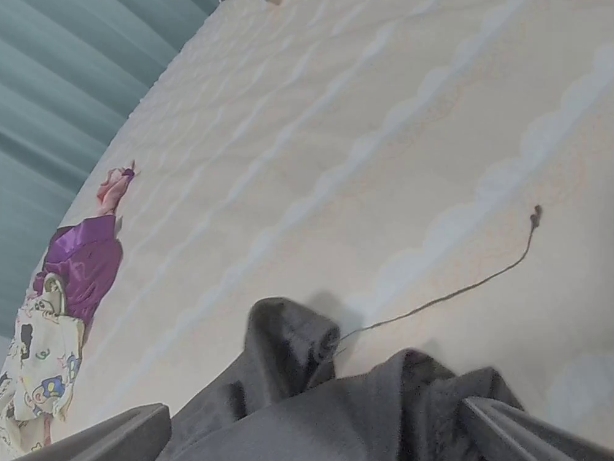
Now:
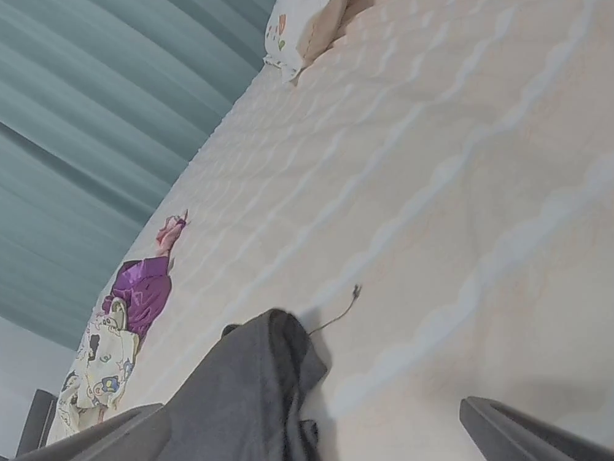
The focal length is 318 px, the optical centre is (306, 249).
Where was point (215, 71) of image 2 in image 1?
[162, 18]
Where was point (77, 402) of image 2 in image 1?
[14, 413]
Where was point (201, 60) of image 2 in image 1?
[144, 3]
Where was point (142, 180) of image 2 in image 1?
[74, 142]
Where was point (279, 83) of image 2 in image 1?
[252, 7]
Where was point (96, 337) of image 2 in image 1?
[28, 328]
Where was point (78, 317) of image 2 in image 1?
[12, 302]
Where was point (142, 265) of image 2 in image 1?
[80, 229]
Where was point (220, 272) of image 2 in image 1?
[203, 221]
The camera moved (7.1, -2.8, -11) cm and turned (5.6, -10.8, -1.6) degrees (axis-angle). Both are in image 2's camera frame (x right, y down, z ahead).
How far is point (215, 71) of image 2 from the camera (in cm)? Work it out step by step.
Match in image 1: (162, 18)
Lens distortion: too large to triangulate
Depth by eye ≈ 141.6 cm
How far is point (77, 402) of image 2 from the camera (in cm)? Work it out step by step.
Match in image 1: (14, 413)
Lens distortion: too large to triangulate
Depth by eye ≈ 49.3 cm
